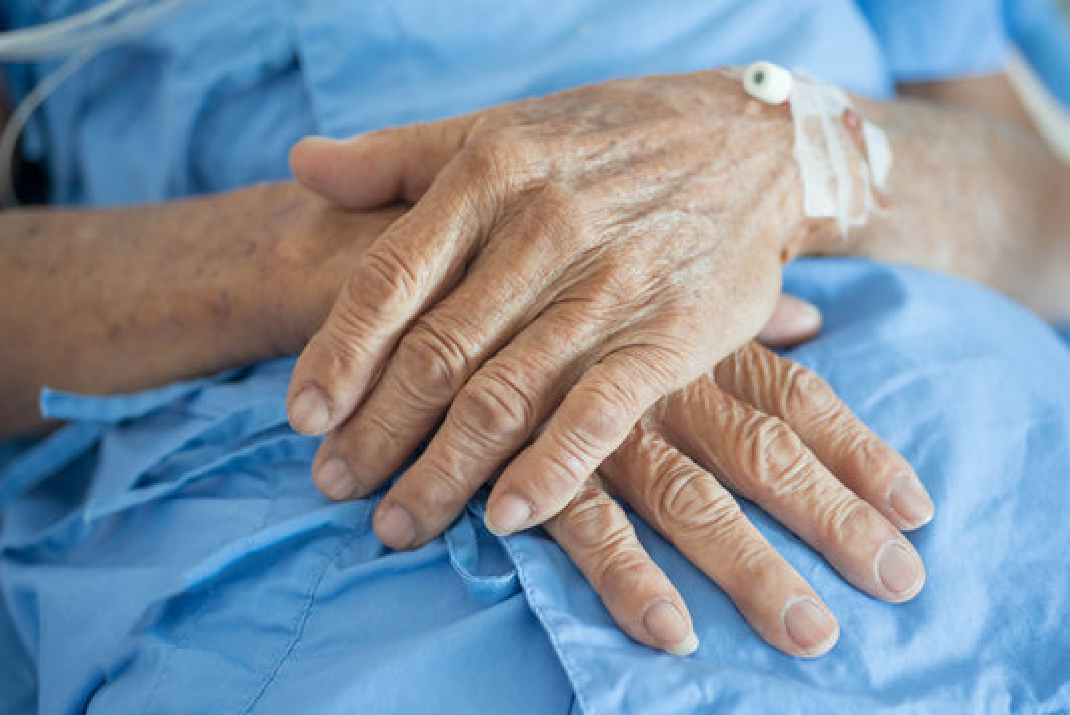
What distance is the white medical tape from the camera at?
A: 0.240 metres B: 0.343 metres C: 0.118 metres D: 0.168 metres

B

Can you tell how far the surface at (928, 257) is from the camera?
A: 0.370 metres B: 0.207 metres

A

At what distance from the camera does the surface at (953, 455) appear?
A: 0.296 metres B: 0.117 metres C: 0.186 metres

A

At what distance from the camera does the surface at (872, 4) appear?
A: 0.844 metres B: 0.463 metres C: 0.140 metres D: 0.254 metres

B

